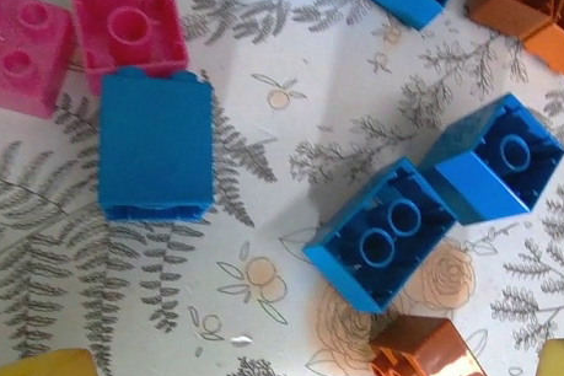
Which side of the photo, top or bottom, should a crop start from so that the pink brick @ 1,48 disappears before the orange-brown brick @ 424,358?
top

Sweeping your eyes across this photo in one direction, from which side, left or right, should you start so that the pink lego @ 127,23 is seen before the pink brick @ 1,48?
right

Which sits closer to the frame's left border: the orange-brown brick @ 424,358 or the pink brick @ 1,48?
the pink brick

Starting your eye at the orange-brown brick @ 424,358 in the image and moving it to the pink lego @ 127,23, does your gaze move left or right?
left

